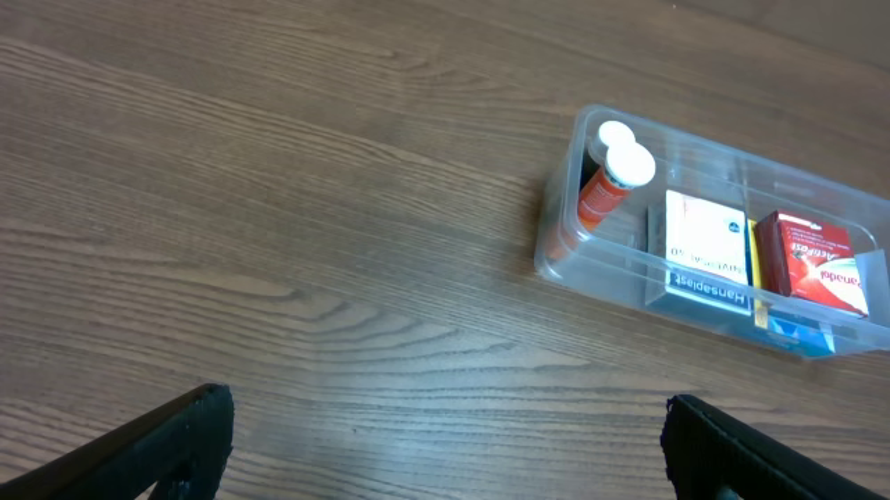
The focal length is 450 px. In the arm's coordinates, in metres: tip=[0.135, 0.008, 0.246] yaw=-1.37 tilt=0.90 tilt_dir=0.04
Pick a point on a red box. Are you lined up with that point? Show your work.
Red box: pixel (808, 257)
Going straight down, the gripper lands at: (369, 442)
Offset right in the picture ≈ 0.359 m
Offset up in the picture ≈ 0.150 m
Picture right, in the arm's axes = (cos(yaw), sin(yaw)) = (cos(-1.37), sin(-1.37)) = (0.199, -0.980)
Picture up, in the arm's axes = (-sin(yaw), cos(yaw)) = (0.980, 0.199)
Move = offset right * picture right + offset up * picture up = 0.359 * (0.199, -0.980) + 0.150 * (0.980, 0.199) = (0.218, -0.322) m
Goal = tip + move = (0.135, 0.008) + (0.218, -0.322) = (0.353, -0.314) m
Distance to move = sqrt(0.218^2 + (-0.322)^2) = 0.389 m
Lined up (within 0.02 m)? 0.389 >= 0.02, so no
